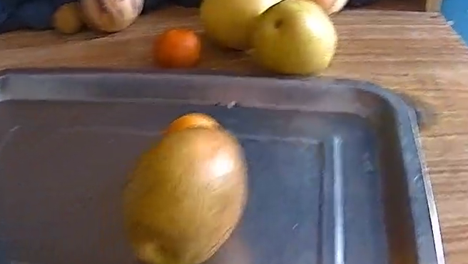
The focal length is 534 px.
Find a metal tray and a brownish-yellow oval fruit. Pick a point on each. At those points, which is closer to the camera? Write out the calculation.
Metal tray: at (396, 217), depth ≈ 26.0 cm
Brownish-yellow oval fruit: at (185, 200), depth ≈ 20.9 cm
Depths: 20.9 < 26.0
Closer: brownish-yellow oval fruit
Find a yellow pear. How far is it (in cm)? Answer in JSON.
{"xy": [293, 36], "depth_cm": 32.0}
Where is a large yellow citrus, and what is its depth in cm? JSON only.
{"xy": [238, 11], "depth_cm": 36.1}
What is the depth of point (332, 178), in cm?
28.6
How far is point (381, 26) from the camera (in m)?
0.426
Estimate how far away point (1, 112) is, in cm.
33.6
